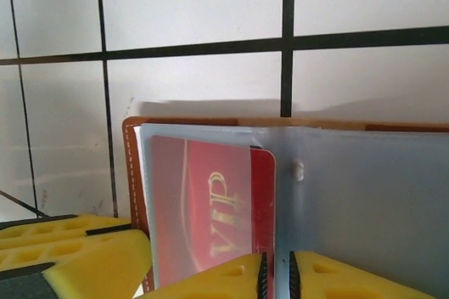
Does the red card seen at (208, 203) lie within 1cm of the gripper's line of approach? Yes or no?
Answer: no
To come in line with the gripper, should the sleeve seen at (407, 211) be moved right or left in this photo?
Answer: left
